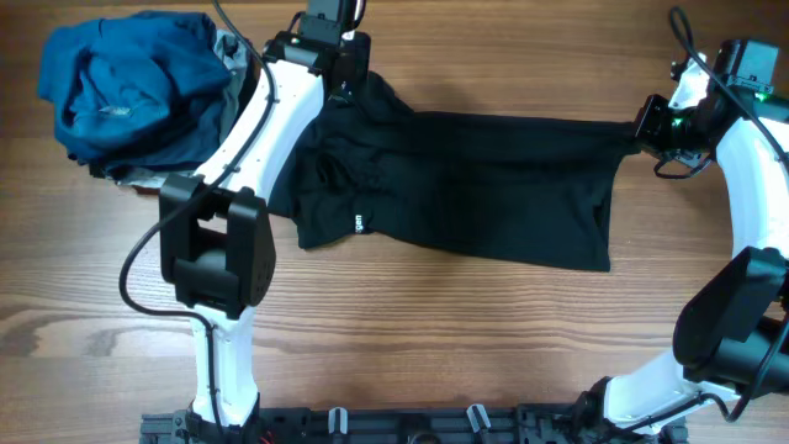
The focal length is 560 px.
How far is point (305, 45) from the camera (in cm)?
61.8
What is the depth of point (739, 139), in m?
0.56
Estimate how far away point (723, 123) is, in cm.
59.0
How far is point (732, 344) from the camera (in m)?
0.47
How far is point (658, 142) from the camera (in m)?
0.75
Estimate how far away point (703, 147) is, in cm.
67.4
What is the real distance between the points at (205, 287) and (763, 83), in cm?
63.6
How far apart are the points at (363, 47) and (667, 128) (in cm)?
41.8
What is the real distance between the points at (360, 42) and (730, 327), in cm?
56.6
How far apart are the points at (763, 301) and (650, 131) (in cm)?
35.5
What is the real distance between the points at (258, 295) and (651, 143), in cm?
54.3
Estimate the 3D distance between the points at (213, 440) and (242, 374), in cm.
11.2
